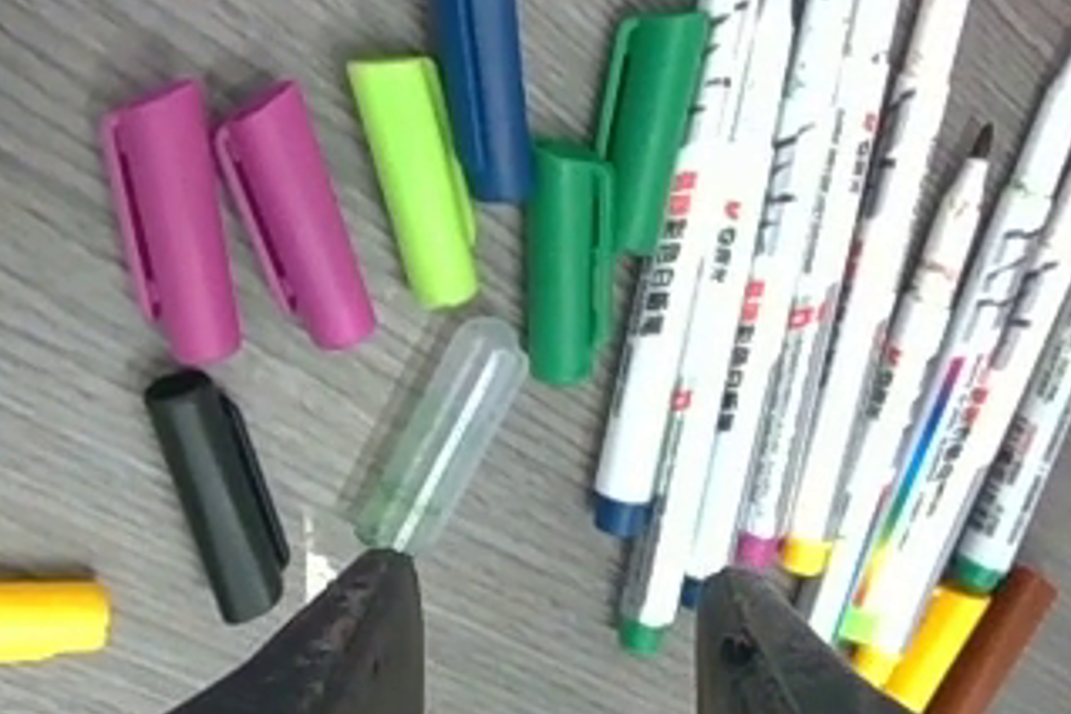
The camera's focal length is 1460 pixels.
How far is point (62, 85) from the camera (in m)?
0.21
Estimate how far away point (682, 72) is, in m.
0.24
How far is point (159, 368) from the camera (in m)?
0.23
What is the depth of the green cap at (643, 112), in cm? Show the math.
Real span ≈ 3.9 cm
Edges: (614, 247), (666, 14)
Span in pixels = sqrt((666 - 614)^2 + (247 - 14)^2) = 239 px
Depth = focal length * real span / span in pixels = 1460 * 3.9 / 239 = 23.8 cm
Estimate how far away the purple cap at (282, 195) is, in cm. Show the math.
Real span ≈ 4.0 cm
Edges: (251, 103), (335, 348)
Span in pixels = sqrt((335 - 251)^2 + (348 - 103)^2) = 259 px
Depth = focal length * real span / span in pixels = 1460 * 4.0 / 259 = 22.5 cm
